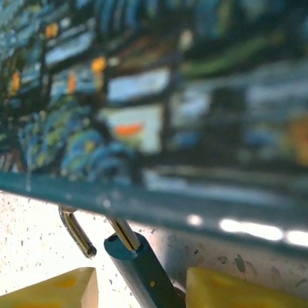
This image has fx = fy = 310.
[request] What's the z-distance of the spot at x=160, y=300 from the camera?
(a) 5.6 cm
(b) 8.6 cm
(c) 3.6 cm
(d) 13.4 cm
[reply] b
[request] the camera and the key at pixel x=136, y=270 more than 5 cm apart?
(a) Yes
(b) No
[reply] a
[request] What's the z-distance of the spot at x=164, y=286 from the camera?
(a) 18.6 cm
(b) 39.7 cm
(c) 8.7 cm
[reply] c
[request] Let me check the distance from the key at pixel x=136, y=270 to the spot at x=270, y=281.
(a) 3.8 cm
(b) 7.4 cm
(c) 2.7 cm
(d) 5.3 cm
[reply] a
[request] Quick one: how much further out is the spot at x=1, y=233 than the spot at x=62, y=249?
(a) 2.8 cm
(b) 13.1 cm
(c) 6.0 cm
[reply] c
